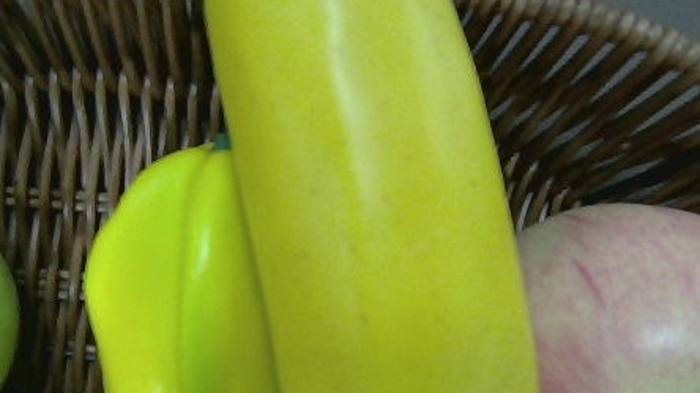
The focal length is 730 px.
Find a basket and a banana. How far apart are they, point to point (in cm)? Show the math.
Basket: pixel (18, 52), depth ≈ 17.4 cm
Banana: pixel (368, 168), depth ≈ 10.5 cm
Offset across the image ≈ 8.7 cm
Depth offset = 17.4 − 10.5 = 6.9 cm
Straight-line distance = √(offset across the image² + depth offset²) = √(8.7² + 6.9²) = 11.1 cm
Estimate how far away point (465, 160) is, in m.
0.110
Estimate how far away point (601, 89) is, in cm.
16.3
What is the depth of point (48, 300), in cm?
19.2
